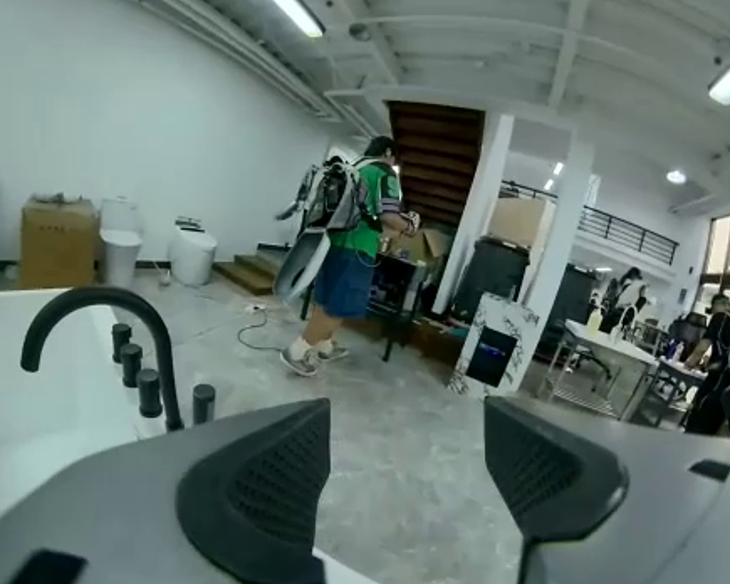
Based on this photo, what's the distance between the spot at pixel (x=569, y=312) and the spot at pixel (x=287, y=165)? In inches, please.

Approximately 162.1 inches.

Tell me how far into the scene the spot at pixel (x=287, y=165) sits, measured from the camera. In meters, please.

3.523 meters from the camera.

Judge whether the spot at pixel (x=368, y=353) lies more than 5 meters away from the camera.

No.

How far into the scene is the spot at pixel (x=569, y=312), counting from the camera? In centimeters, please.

Close to 199.4 centimeters.

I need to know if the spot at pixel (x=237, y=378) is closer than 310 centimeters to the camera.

Yes.

